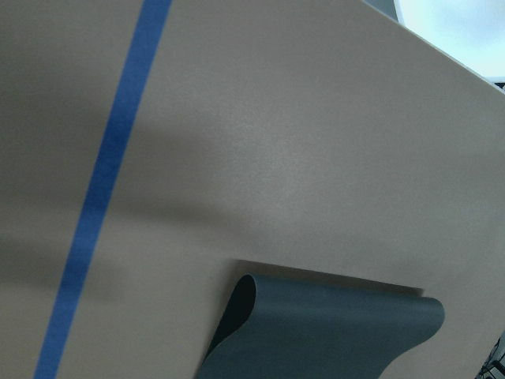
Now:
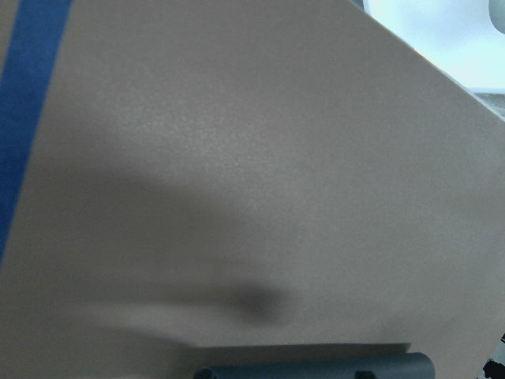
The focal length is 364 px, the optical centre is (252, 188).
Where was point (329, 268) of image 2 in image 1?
[345, 207]
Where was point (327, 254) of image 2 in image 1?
[343, 195]
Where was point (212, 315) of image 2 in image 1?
[252, 234]
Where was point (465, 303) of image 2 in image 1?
[476, 259]
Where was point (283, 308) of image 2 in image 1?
[307, 237]
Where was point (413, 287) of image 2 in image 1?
[422, 236]
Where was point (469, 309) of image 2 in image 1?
[482, 266]
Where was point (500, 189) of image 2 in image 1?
out of view
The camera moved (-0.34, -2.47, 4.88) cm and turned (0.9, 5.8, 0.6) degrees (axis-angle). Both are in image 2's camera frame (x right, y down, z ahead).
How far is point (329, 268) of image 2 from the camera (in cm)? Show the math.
Match in image 1: (345, 207)
Lens distortion: small
Without the rotation = (345, 207) rotated by (-0.9, -5.8, -0.6) degrees = (307, 212)
Disparity in y = 212 - 268 = -56 px
Pixels from centre = 212 - 188 = 24 px
Depth = (focal length × move down - pixels from centre × move ahead) / disparity = (364 × (-2.47) - 24 × 4.88) / (-56) = (-899.08 - 117.12) / (-56) = -1016.2 / (-56) = 18.1 cm
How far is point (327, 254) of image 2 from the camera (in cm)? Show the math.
Match in image 1: (343, 195)
Lens distortion: small
Without the rotation = (343, 195) rotated by (-0.9, -5.8, -0.6) degrees = (305, 200)
Disparity in y = 200 - 254 = -54 px
Pixels from centre = 200 - 188 = 12 px
Depth = (focal length × move down - pixels from centre × move ahead) / disparity = (364 × (-2.47) - 12 × 4.88) / (-54) = (-899.08 - 58.56) / (-54) = -957.64 / (-54) = 17.7 cm
